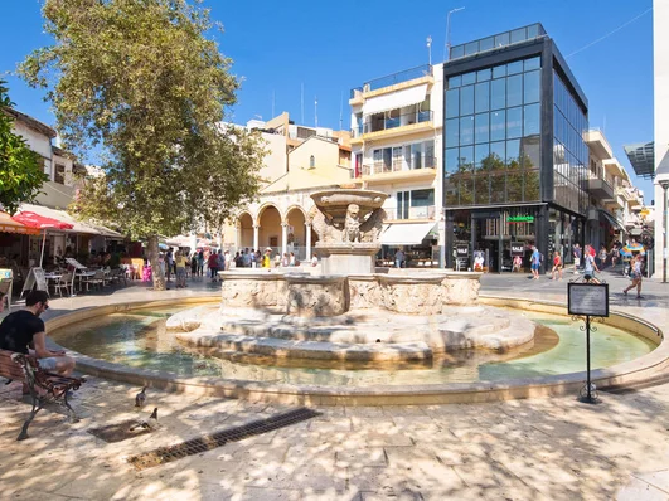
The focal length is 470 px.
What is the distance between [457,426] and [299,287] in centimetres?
467

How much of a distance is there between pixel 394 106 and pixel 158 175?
22.3 m

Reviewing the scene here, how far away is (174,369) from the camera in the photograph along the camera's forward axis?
6.37 metres

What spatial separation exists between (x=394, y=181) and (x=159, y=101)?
881 inches

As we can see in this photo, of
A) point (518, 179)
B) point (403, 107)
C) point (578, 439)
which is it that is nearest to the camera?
point (578, 439)

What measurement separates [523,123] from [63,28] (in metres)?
24.2

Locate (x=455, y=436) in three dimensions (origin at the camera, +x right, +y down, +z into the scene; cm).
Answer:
(100, 153, 386)

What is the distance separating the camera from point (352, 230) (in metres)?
10.8

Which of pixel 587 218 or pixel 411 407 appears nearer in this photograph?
pixel 411 407

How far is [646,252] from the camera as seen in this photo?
26664 mm

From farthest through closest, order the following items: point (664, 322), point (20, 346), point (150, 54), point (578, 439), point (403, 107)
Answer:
1. point (403, 107)
2. point (150, 54)
3. point (664, 322)
4. point (20, 346)
5. point (578, 439)

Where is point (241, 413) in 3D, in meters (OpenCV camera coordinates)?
(-0.87, 1.52, 4.37)

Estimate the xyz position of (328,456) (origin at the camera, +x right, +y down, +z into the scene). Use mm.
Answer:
(-47, 1536, 3498)

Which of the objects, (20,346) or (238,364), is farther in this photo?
(238,364)

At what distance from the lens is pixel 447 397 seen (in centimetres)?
465

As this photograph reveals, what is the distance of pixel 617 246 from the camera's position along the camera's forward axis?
5350 centimetres

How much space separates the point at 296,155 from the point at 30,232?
30.3 meters

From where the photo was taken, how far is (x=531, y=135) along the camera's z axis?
28219 mm

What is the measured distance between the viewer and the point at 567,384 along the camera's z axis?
196 inches

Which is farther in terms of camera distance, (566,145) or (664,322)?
(566,145)

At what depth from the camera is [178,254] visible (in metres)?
18.8

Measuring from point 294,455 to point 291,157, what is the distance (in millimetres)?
40857

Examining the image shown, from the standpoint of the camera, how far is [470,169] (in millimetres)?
30269
